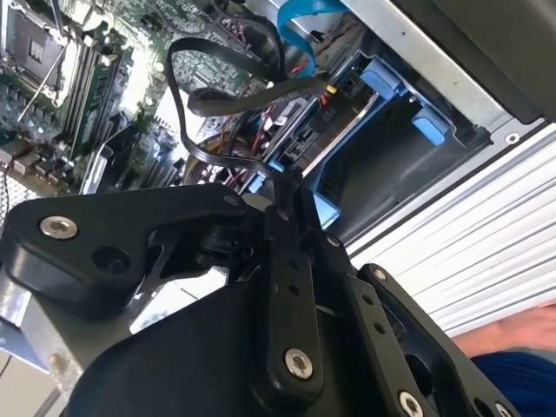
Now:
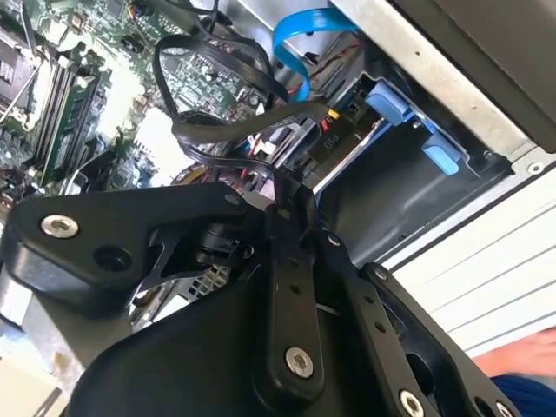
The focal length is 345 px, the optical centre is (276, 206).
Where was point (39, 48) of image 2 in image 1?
[66, 28]
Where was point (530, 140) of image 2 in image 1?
[506, 112]
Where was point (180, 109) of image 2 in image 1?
[196, 86]
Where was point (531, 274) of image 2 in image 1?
[535, 248]
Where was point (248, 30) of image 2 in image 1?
[259, 8]
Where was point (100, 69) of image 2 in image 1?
[122, 47]
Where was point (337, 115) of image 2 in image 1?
[334, 91]
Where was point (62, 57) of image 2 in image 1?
[87, 37]
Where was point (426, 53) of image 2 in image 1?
[411, 33]
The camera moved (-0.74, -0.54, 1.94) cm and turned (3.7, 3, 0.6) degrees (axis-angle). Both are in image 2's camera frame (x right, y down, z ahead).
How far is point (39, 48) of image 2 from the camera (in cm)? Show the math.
Match in image 1: (66, 28)
Lens distortion: small
With the camera's turn undone = (66, 28) rotated by (-3.7, -3, -0.6) degrees = (46, 52)
Parallax in x = 46 - 39 = 7 px, too small to triangulate
Estimated depth ≈ 30.6 cm
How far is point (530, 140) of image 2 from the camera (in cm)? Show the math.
Match in image 1: (506, 112)
Lens distortion: small
With the camera's turn undone = (506, 112) rotated by (-3.7, -3, -0.6) degrees = (477, 136)
Parallax in x = 477 - 530 = -53 px
Pixels from centre = 477 - 276 = 201 px
Depth = (focal length * move right - pixels from centre * move ahead) / parallax = (345 * (-0.74) - 201 * 1.94) / (-53) = (-255.3 - 389.94) / (-53) = -645.24 / (-53) = 12.2 cm
